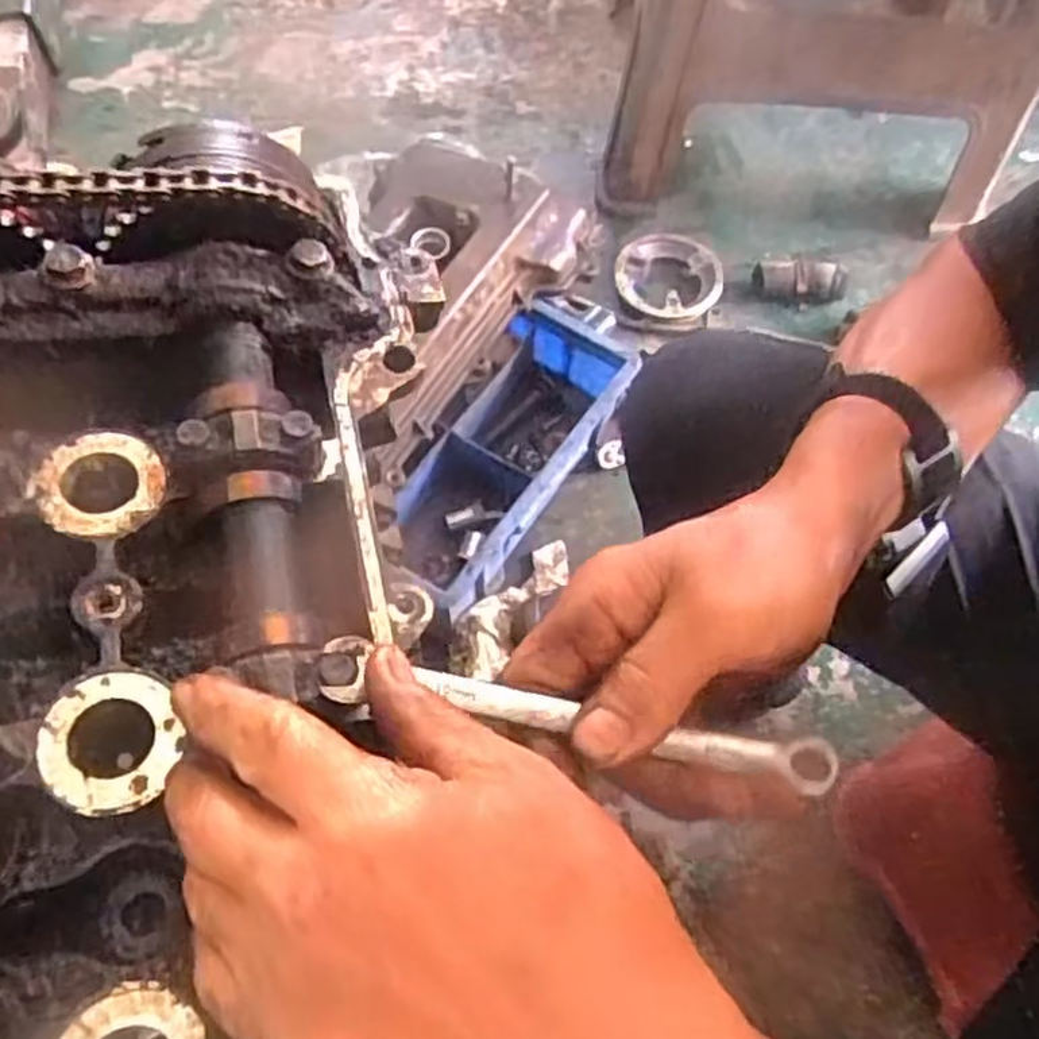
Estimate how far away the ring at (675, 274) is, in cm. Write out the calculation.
Opposite edges: (613, 279), (724, 279)
Real size across the line of sight ≈ 12.8 cm
Apparent size = 724 - 613 = 111 px
Focal length ≈ 900 px
Depth = focal length × real size / apparent size = 900 × 12.8 / 111 = 103.8 cm
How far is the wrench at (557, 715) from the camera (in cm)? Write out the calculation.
Opposite edges: (319, 663), (840, 769)
Real size across the line of sight ≈ 15.8 cm
Apparent size = √((840 - 319)² + (769 - 663)²) = 532 px
Depth = focal length × real size / apparent size = 900 × 15.8 / 532 = 26.7 cm
